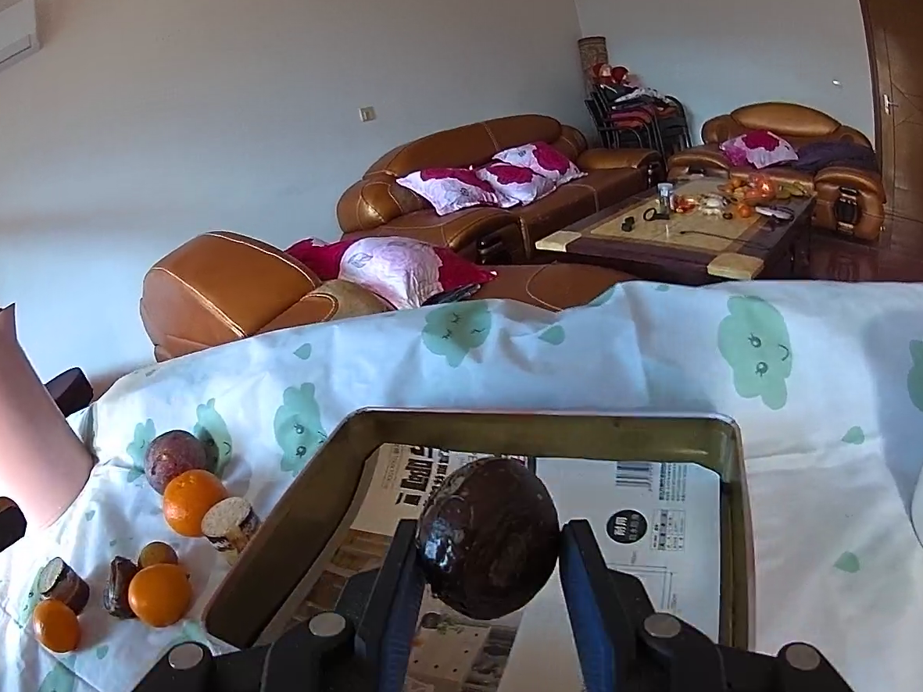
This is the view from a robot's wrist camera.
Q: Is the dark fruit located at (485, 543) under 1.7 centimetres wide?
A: no
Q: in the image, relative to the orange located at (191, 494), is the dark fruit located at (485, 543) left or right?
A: right
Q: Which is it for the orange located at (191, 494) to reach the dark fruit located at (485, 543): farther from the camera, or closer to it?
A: closer
